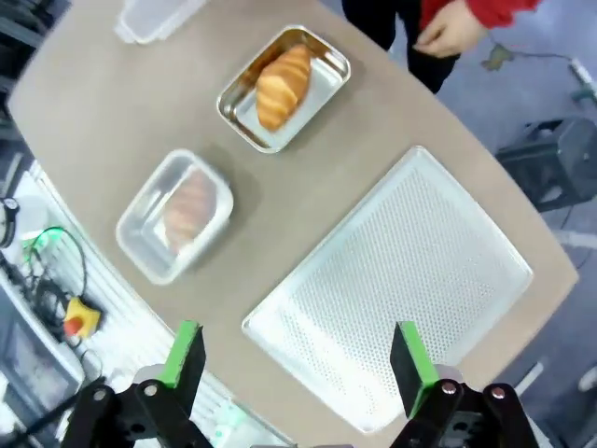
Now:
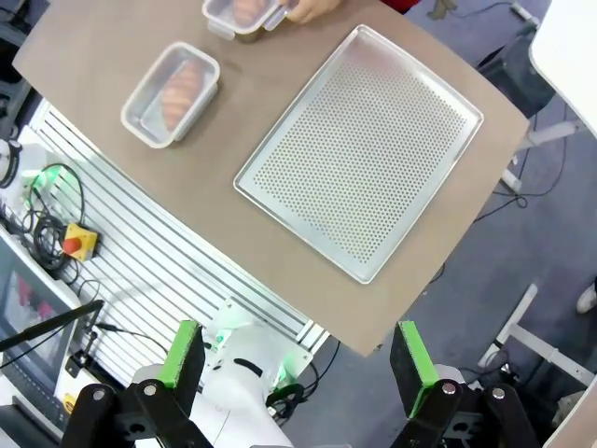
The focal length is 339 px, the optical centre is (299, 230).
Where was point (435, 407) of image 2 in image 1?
on the gripper
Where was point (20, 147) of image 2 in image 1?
[17, 207]
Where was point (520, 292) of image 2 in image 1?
[526, 370]
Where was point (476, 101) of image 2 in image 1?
[529, 255]
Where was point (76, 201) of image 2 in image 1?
[78, 271]
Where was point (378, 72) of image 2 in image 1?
[426, 214]
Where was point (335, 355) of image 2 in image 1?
hidden
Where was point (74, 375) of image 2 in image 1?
hidden
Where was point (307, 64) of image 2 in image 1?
[342, 194]
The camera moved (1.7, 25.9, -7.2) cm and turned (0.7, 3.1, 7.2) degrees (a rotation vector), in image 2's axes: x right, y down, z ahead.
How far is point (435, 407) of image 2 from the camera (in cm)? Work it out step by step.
Same point in image 1: it moves with the camera, so can't triangulate
Depth ≈ 8.2 cm
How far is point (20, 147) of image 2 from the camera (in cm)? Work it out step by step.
Same point in image 1: (17, 207)
Lens distortion: too large to triangulate
Depth ≈ 65.2 cm
